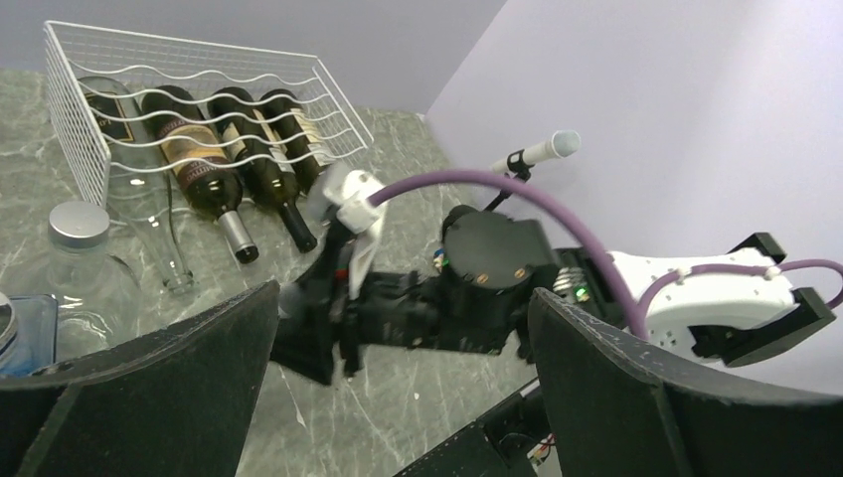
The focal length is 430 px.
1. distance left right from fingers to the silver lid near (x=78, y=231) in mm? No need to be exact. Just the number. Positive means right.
-221
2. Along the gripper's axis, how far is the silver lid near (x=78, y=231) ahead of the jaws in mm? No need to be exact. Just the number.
100
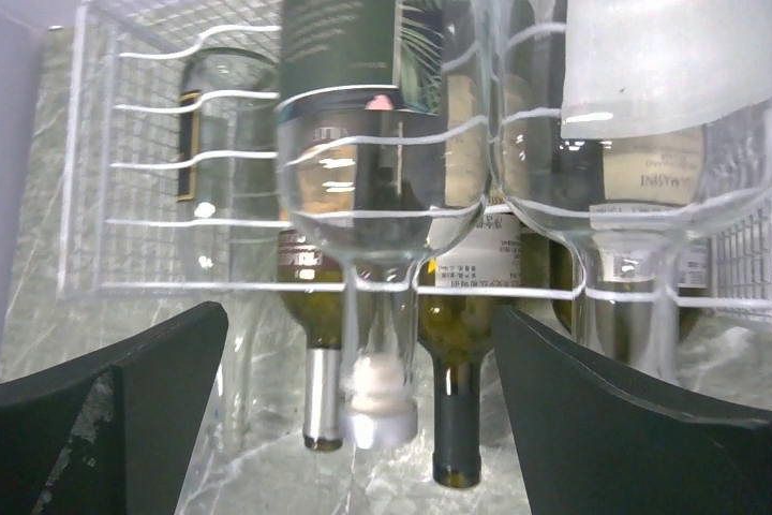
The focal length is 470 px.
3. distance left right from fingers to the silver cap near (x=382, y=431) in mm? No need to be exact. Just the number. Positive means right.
10
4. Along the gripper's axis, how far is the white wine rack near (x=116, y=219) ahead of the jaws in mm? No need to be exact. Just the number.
147
